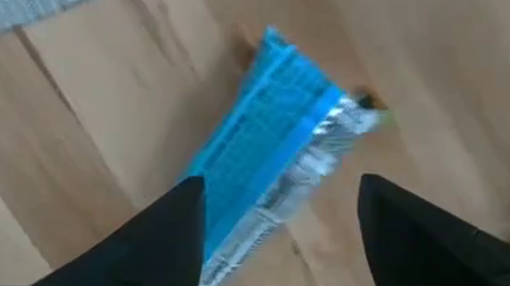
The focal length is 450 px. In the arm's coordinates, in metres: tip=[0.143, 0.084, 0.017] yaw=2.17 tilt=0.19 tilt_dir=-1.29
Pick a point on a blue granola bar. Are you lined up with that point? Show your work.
Blue granola bar: at (273, 143)
Spot straight below the gripper: (287, 175)
Offset right in the picture ≈ -0.004 m
Offset up in the picture ≈ 0.010 m
Picture right, in the arm's axes = (cos(yaw), sin(yaw)) = (cos(2.17), sin(2.17)) = (-0.564, 0.826)
Picture up, in the arm's axes = (-sin(yaw), cos(yaw)) = (-0.826, -0.564)
Move = offset right × picture right + offset up × picture up = -0.004 × (-0.564, 0.826) + 0.010 × (-0.826, -0.564) = (-0.006, -0.009) m
Target = tip + move = (0.143, 0.084) + (-0.006, -0.009) = (0.137, 0.075) m
Length of the move = √((-0.006)² + (-0.009)²) = 0.011 m
Lined up (within 0.02 m)? 0.011 < 0.02, so yes
